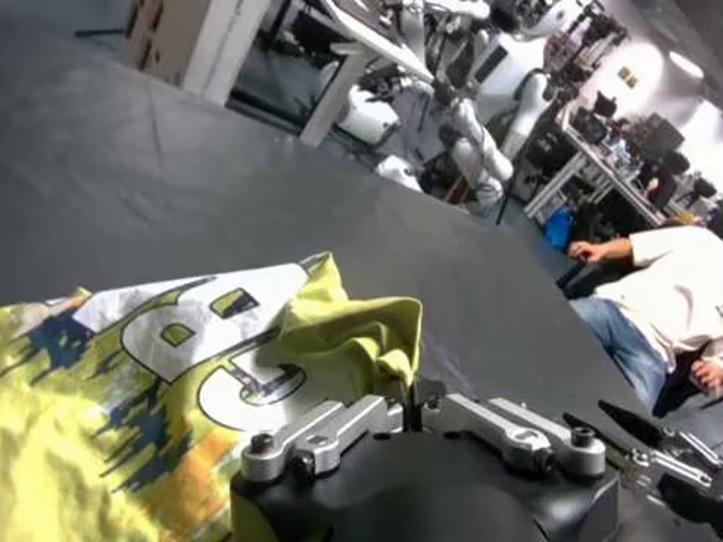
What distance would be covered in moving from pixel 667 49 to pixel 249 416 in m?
6.848

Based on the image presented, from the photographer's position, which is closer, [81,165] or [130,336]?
[130,336]

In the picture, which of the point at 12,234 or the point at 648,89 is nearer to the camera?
the point at 12,234

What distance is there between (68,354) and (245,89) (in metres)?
2.607

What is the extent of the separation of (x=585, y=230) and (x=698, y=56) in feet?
11.035

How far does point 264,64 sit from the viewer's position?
10.148ft

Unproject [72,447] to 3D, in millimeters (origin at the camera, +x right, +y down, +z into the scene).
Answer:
(-127, 77, 218)

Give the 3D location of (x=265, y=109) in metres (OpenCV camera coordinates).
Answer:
(-0.502, -0.851, 2.581)

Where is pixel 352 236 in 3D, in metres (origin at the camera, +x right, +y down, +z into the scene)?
(-0.009, -0.039, 0.546)

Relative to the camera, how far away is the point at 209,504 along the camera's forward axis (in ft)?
0.747

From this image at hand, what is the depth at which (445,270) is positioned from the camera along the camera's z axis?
2.049ft

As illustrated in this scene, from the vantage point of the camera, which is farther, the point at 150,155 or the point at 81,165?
the point at 150,155

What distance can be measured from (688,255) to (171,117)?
1.660 metres

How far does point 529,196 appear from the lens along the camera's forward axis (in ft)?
14.619

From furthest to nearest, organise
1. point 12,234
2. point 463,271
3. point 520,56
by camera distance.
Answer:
1. point 520,56
2. point 463,271
3. point 12,234

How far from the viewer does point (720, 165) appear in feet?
17.051

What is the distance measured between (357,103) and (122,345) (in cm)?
279.0

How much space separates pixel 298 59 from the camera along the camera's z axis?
3613mm

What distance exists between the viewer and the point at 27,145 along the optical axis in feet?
1.200

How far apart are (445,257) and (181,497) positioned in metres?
0.484

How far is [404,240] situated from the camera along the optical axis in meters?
0.614

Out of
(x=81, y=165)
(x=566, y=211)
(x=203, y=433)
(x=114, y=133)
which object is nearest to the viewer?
(x=203, y=433)

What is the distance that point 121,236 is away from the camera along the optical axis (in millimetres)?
358
